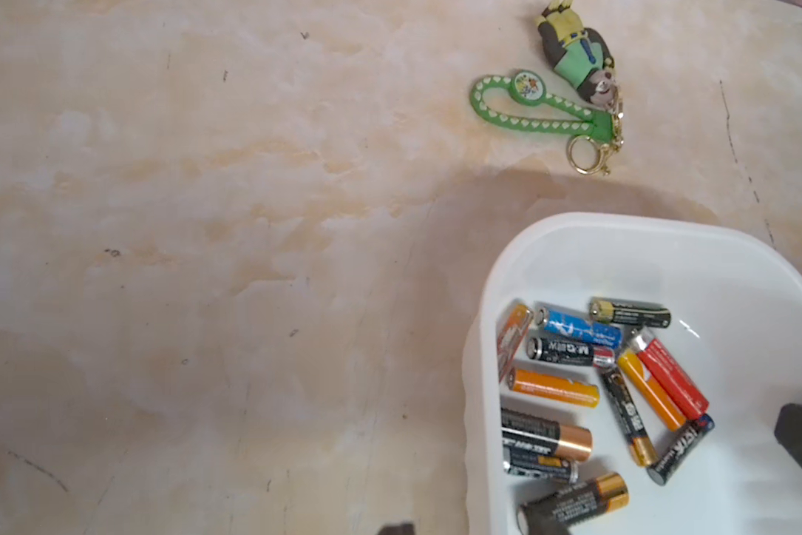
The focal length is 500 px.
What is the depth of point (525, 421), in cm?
21.7
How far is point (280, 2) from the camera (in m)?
0.272
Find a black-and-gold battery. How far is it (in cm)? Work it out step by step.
Position in the image: (606, 309)
Endpoints: (589, 309), (670, 317)
Apparent size = sqrt((670 - 589)**2 + (317 - 309)**2) = 81 px
Real size ~ 4.4 cm
Depth = focal length * real size / apparent size = 500 * 4.4 / 81 = 27.2 cm
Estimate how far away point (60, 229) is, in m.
0.201
